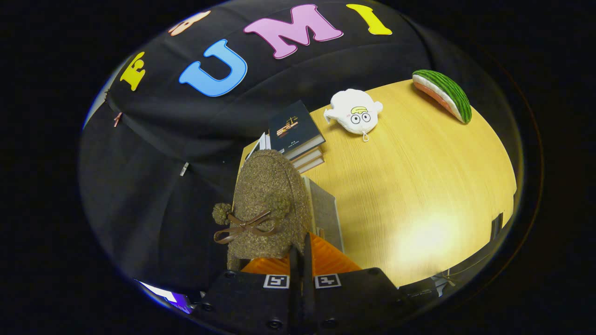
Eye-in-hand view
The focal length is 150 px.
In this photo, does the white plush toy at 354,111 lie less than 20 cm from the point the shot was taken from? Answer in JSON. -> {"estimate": false}
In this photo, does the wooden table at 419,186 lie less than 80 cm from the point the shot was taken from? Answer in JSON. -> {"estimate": true}
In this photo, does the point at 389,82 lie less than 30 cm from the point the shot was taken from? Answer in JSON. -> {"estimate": false}
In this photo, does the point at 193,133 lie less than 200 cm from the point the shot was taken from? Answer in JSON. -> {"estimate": true}
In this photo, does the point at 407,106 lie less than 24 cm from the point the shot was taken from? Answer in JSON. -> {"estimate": false}
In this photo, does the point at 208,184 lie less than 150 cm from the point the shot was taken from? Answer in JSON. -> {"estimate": true}
